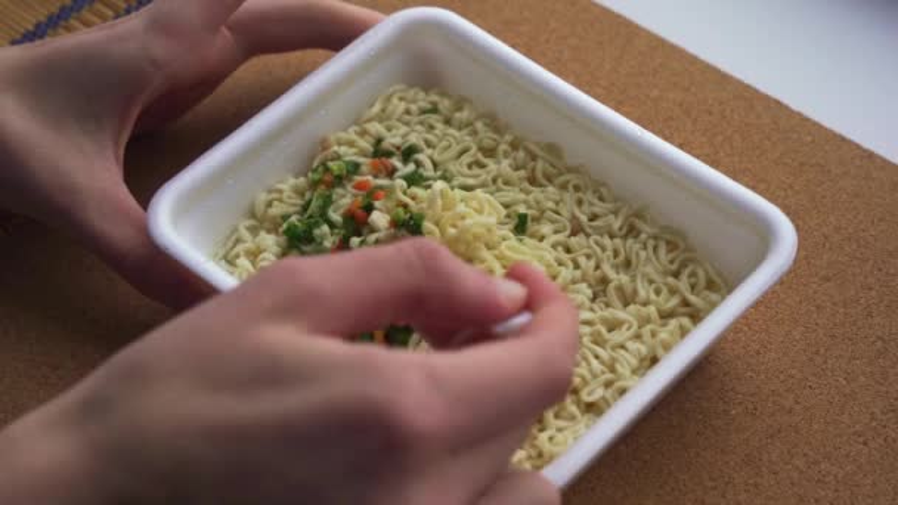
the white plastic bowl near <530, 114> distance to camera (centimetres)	40
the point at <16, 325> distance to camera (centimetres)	39
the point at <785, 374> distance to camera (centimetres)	38
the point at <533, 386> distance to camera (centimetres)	26
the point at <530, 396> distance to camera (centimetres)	26
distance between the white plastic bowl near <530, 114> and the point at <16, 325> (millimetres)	147
